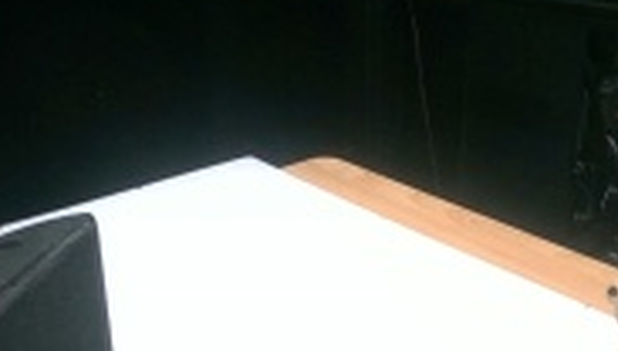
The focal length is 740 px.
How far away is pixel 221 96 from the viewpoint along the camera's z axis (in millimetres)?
1457

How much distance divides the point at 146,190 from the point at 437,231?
26.7cm

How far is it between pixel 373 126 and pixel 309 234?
3.290 ft

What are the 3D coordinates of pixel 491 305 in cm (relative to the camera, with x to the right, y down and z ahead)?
(12.3, 8.7, 48.2)

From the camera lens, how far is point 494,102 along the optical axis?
5.007 ft

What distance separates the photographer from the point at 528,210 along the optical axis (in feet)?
5.403

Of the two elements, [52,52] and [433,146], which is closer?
[52,52]

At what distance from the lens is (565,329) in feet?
1.487

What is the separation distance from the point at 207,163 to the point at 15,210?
14.27 inches

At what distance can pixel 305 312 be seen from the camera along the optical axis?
0.486 metres

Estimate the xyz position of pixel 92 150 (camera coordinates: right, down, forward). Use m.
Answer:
(-0.375, -0.044, 1.329)

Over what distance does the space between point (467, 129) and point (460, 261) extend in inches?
40.09

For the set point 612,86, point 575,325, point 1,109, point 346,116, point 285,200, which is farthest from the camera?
point 612,86

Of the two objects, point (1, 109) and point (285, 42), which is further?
point (285, 42)

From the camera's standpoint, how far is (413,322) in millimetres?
469

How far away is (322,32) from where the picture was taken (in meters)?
1.551

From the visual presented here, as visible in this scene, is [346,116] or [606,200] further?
[606,200]

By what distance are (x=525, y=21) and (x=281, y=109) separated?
1.750 feet

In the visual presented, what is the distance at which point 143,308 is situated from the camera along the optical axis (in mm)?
497

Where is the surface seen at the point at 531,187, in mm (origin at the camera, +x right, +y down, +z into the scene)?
(508, 27, 1628)

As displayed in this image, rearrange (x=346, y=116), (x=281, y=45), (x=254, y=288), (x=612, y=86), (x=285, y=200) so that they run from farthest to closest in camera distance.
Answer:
(x=612, y=86), (x=346, y=116), (x=281, y=45), (x=285, y=200), (x=254, y=288)

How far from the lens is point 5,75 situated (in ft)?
3.963

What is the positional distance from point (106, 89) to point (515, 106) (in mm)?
823
